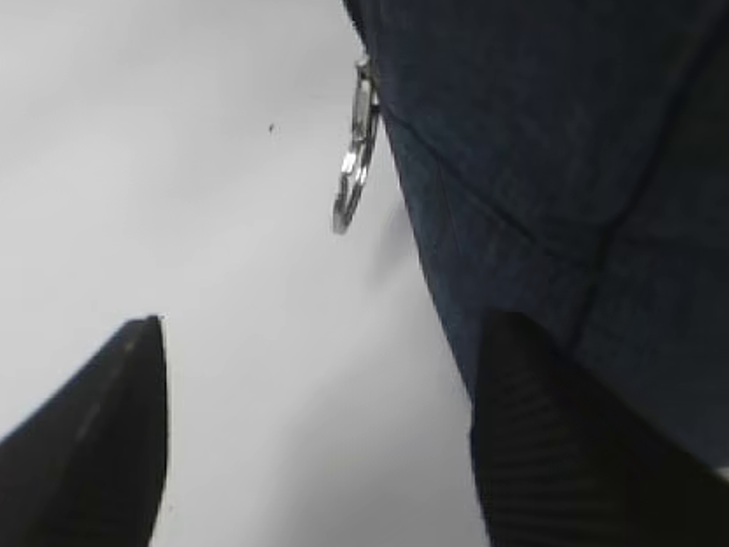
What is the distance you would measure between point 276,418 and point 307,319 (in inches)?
1.17

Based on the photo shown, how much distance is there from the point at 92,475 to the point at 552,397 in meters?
0.049

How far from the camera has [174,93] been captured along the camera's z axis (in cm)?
29.4

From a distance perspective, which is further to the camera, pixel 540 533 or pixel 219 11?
pixel 219 11

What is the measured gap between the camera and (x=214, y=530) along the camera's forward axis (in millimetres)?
218

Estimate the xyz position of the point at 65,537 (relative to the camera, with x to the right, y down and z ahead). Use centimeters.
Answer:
(-2.7, 2.4, 7.9)

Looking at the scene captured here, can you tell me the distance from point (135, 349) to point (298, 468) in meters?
0.127

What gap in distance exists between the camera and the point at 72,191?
0.901 feet

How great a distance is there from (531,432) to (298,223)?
0.564ft

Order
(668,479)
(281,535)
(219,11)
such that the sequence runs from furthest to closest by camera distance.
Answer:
(219,11) → (281,535) → (668,479)

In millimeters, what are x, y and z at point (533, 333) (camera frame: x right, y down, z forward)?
(21, 8, 112)

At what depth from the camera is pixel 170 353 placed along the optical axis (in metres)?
0.243

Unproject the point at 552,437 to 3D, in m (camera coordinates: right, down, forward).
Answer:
(0.019, 0.017, 0.092)

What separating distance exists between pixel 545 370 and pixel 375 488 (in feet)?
0.422

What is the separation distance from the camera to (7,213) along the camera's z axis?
272mm

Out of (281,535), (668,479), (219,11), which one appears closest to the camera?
(668,479)

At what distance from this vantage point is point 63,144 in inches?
11.23

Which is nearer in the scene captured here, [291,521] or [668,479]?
[668,479]

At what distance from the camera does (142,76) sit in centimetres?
29.9

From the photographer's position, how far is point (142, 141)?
0.933 ft

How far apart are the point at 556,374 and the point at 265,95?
0.693 feet

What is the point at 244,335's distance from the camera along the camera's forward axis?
0.801 ft
